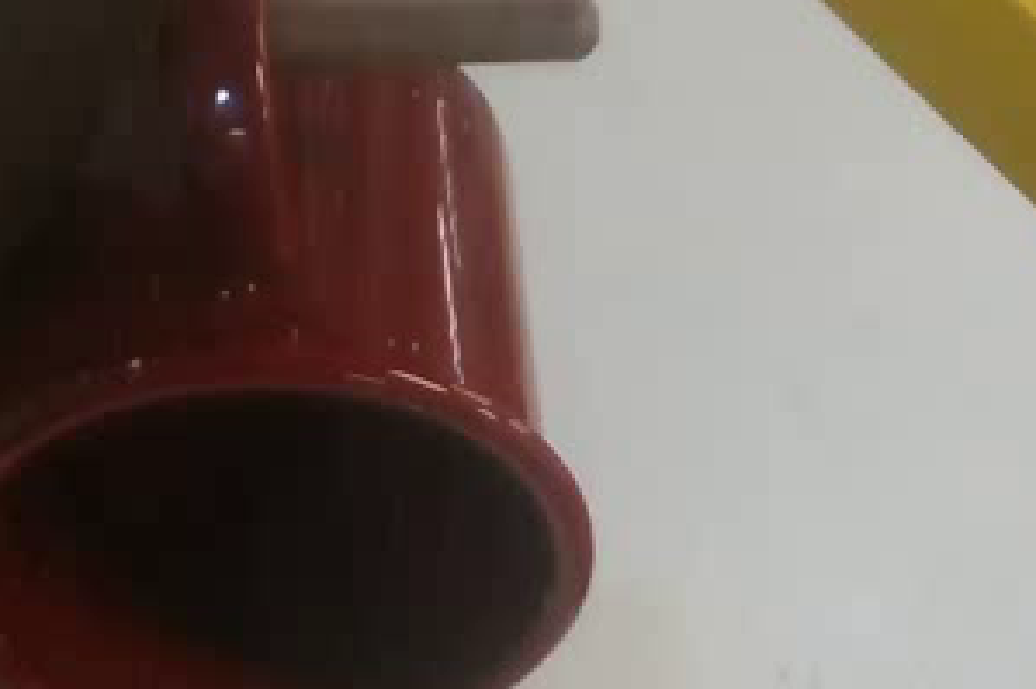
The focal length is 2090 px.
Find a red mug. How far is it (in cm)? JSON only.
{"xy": [261, 510], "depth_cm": 38.7}
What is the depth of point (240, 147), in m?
0.284
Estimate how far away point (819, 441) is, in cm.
53.6
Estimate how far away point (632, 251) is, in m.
0.533
